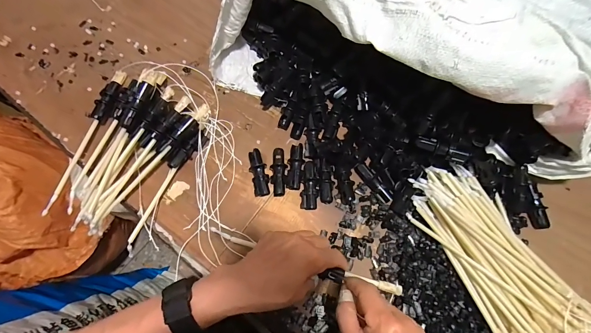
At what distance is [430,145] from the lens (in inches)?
15.56

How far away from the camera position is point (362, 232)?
0.413 metres

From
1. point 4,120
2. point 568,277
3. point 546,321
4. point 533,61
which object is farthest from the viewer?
point 4,120

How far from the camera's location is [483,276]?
0.373 metres

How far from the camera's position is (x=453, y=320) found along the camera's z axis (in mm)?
365

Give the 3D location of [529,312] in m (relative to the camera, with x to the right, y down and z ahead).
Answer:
(0.273, 0.170, 0.347)

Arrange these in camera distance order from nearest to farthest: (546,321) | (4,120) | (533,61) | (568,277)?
(533,61) < (546,321) < (568,277) < (4,120)

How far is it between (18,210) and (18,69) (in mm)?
259

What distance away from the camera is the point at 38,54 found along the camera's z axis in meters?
0.472

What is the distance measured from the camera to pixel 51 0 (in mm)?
502

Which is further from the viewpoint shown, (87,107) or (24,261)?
(24,261)

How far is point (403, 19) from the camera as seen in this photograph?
309mm

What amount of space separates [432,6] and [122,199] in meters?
0.441

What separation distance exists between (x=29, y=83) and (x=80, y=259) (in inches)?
14.98

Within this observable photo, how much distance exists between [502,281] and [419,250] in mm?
97

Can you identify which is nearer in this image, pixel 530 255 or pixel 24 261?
pixel 530 255

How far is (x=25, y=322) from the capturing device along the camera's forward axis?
505mm

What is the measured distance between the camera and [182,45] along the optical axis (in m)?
0.491

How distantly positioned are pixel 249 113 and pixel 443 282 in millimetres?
360

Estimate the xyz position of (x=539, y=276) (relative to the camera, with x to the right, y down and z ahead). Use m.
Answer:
(0.290, 0.130, 0.354)

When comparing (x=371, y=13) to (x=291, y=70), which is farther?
(x=291, y=70)

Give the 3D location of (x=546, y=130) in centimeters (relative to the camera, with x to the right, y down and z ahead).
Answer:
(30.0, -4.3, 35.5)

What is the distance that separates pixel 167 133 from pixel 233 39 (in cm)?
18.0
